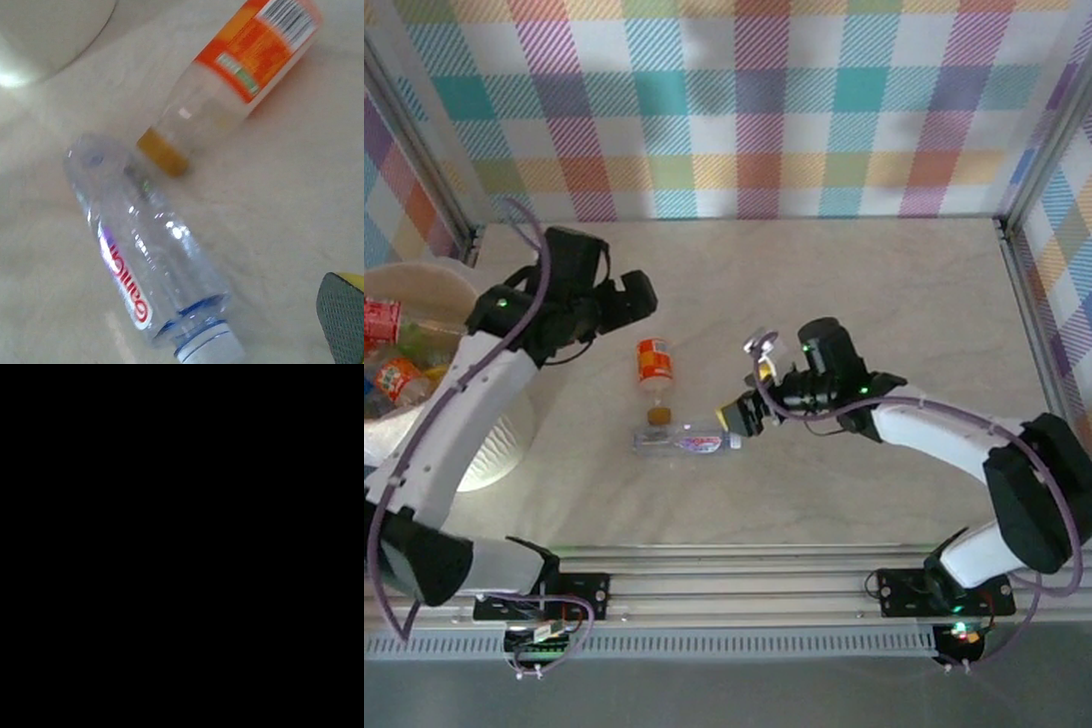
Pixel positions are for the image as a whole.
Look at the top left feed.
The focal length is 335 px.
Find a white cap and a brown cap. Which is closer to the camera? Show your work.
White cap: at (211, 349), depth ≈ 16.4 cm
Brown cap: at (163, 152), depth ≈ 23.4 cm
Comparison: 16.4 < 23.4
Answer: white cap
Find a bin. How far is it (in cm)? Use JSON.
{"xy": [32, 13], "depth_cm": 35.3}
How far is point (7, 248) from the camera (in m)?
0.31
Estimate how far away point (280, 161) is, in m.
0.23
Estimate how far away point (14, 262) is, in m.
0.30
